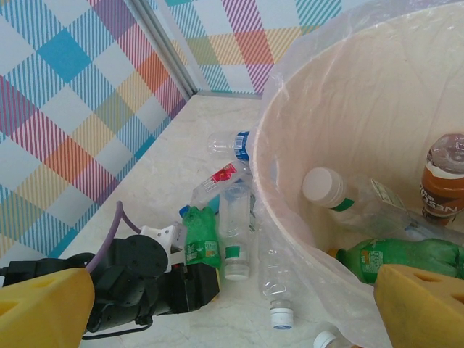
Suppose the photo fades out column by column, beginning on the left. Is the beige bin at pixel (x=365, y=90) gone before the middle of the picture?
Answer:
no
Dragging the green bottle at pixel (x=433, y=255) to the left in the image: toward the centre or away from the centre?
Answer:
toward the centre
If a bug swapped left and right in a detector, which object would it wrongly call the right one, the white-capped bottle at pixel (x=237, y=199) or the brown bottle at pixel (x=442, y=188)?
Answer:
the white-capped bottle
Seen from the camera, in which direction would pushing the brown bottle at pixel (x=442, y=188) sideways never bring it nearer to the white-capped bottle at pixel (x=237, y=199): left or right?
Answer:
right
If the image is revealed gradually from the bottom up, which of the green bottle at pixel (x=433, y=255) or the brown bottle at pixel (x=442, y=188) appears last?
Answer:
the brown bottle
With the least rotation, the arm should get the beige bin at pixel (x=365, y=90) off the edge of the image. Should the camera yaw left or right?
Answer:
left
